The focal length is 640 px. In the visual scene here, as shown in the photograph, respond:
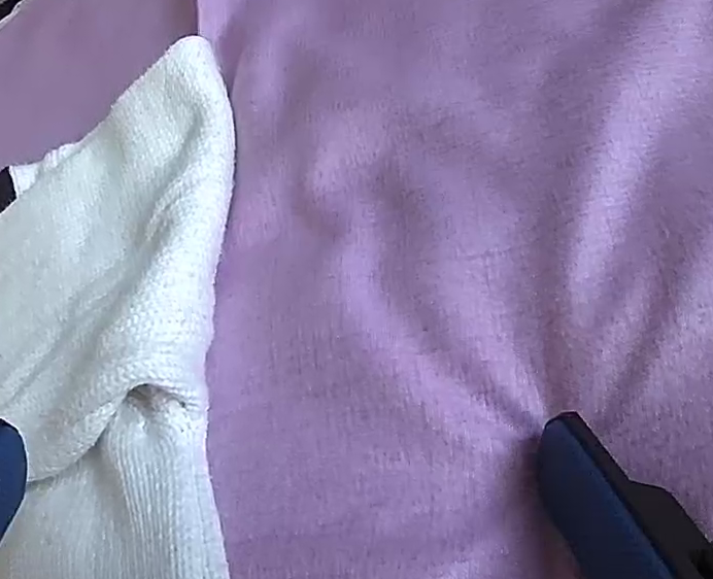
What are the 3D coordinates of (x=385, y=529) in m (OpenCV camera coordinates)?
(0.006, 0.043, 0.108)

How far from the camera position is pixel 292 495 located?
0.392 feet

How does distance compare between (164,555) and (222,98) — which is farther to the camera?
(222,98)

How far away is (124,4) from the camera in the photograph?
284 mm

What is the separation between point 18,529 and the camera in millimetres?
135

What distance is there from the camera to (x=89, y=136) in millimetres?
240

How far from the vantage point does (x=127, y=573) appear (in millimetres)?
117

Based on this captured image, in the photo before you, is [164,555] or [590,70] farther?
[590,70]

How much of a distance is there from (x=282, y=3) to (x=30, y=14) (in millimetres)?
221

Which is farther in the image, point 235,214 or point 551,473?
point 235,214

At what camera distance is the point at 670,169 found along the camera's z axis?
0.12 meters

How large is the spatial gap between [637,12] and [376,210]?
0.09 metres

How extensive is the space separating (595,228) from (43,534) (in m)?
0.14

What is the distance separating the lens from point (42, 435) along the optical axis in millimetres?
149

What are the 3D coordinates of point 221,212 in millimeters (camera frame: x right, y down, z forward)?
(-38, -22, 175)

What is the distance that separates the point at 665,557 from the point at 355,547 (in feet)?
0.18

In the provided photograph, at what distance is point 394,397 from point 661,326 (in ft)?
0.17

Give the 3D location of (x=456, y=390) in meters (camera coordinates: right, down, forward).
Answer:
(0.019, 0.019, 0.118)

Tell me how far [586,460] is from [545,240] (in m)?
0.05

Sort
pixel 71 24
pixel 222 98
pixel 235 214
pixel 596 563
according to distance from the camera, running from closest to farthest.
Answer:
pixel 596 563, pixel 235 214, pixel 222 98, pixel 71 24

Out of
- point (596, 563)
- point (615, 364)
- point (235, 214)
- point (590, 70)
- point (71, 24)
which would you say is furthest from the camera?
point (71, 24)

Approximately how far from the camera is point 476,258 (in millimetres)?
132

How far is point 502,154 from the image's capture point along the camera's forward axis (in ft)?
0.47
